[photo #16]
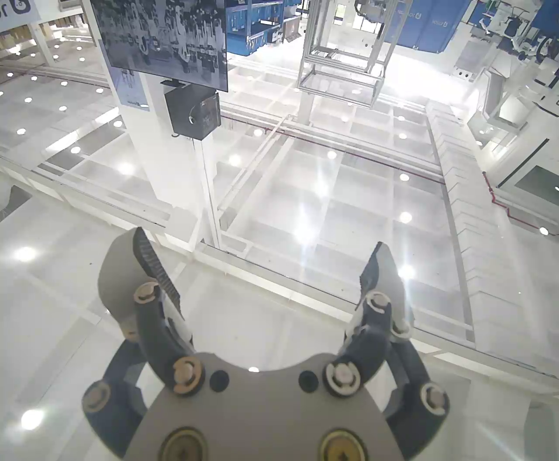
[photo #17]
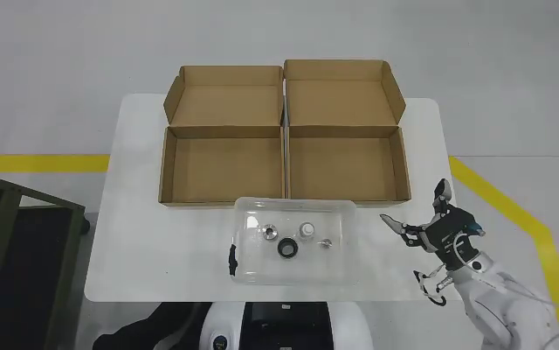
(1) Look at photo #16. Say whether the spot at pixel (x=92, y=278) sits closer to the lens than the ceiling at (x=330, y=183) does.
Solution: yes
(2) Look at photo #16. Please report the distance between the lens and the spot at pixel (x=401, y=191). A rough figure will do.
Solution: 4.0 m
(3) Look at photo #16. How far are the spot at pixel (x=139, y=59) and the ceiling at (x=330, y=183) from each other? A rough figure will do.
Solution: 3.3 m
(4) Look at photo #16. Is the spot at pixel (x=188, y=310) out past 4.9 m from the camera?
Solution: no
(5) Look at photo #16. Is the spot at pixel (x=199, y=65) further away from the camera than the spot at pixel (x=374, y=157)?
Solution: no
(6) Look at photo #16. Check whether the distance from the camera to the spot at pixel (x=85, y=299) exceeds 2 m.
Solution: yes
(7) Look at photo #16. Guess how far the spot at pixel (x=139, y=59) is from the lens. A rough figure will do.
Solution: 1.2 m
